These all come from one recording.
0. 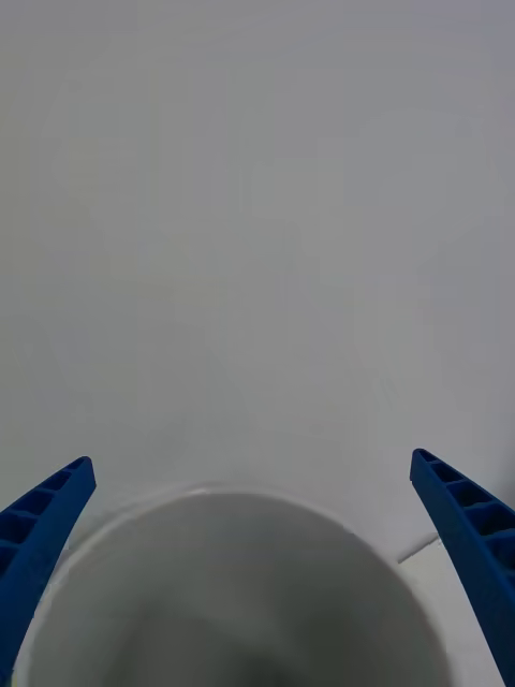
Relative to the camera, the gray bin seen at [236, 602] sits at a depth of 321mm.
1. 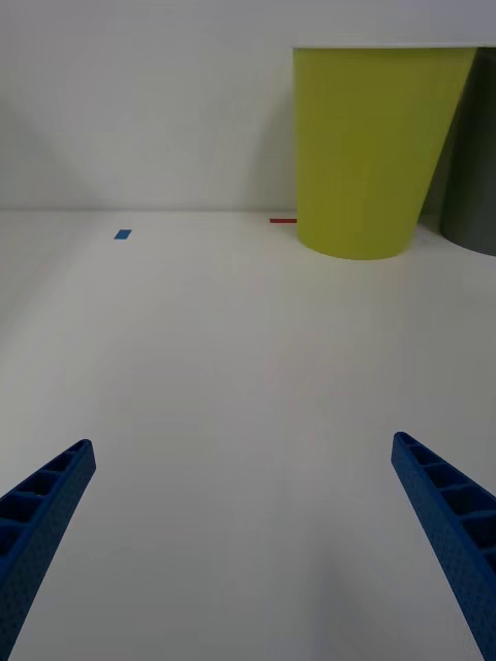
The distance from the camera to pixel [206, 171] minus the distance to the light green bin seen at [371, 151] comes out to 193mm.
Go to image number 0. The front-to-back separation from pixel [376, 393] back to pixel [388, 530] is 120mm.
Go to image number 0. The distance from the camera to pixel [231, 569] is 314mm.
